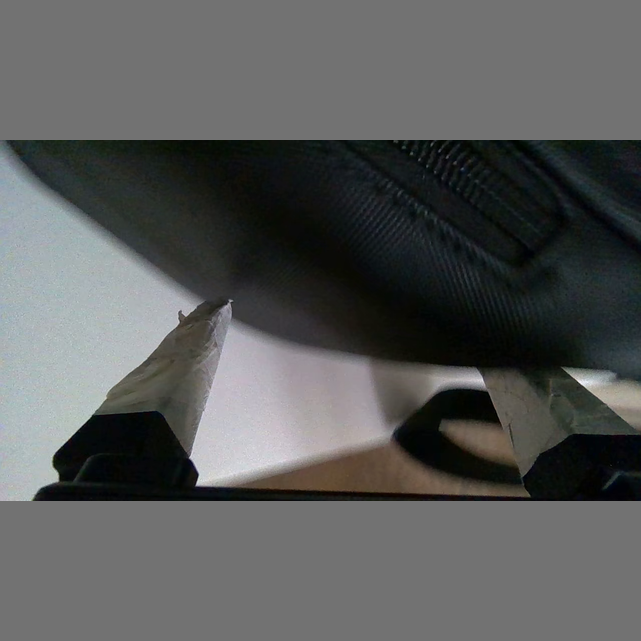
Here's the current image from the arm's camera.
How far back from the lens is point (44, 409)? 0.184 meters
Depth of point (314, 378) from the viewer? 0.231 meters
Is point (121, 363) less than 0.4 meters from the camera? yes
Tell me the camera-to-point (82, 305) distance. 0.195 meters
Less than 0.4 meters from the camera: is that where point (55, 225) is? yes
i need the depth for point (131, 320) 0.202 meters
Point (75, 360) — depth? 0.191 meters
